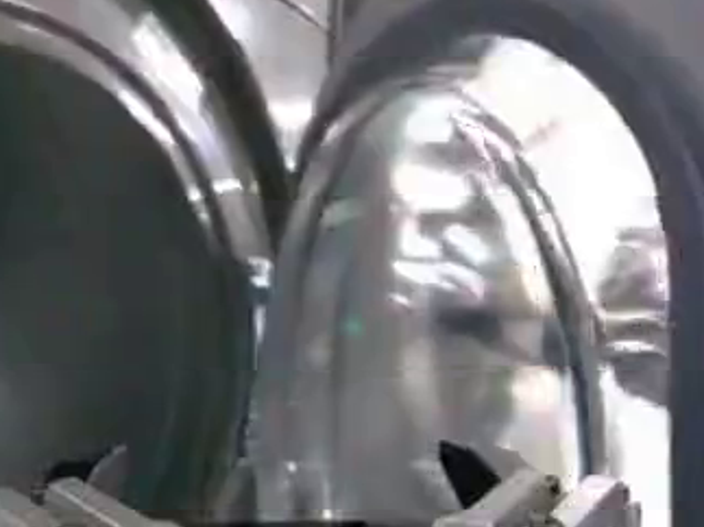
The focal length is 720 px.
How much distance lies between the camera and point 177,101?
53.4 centimetres

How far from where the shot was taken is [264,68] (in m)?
0.603

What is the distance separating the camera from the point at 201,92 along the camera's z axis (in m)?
0.556

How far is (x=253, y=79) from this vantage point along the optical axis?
582 millimetres

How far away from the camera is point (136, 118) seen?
1.688 feet
